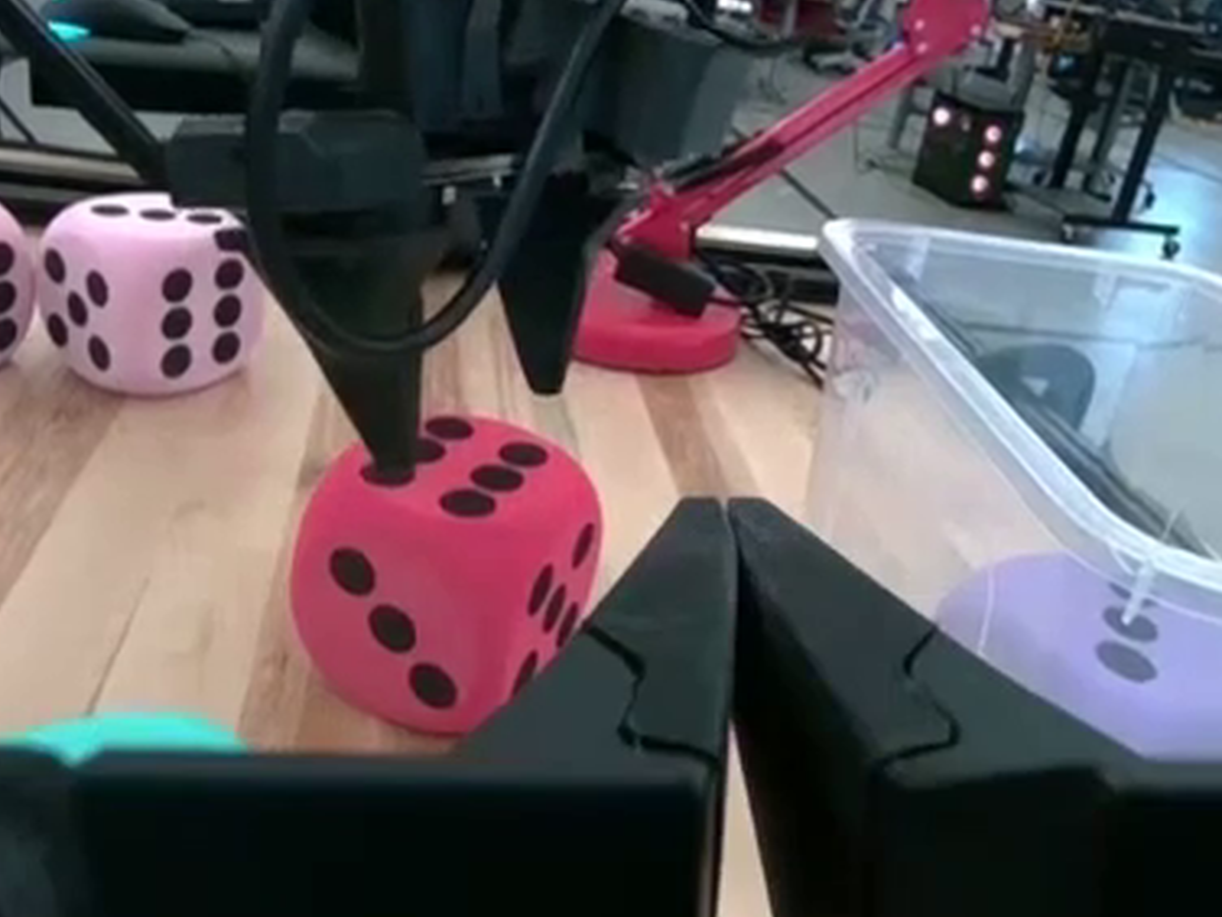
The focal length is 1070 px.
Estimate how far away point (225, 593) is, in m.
0.392
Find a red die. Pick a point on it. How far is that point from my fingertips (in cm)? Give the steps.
Where the fingertips would meet: pixel (730, 539), depth ~ 10.9 cm
Red die: pixel (440, 560), depth ~ 30.7 cm
Forward = object depth - fingertip depth = 30.7 - 10.9 = 19.8 cm
Right of the fingertips ~ -6.5 cm
Down from the fingertips ~ 4.0 cm
Distance = sqrt(forward**2 + right**2 + down**2) = sqrt(19.8**2 + (-6.5)**2 + 4.0**2) = 21.2 cm
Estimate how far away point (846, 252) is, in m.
0.386
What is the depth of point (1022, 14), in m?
4.712
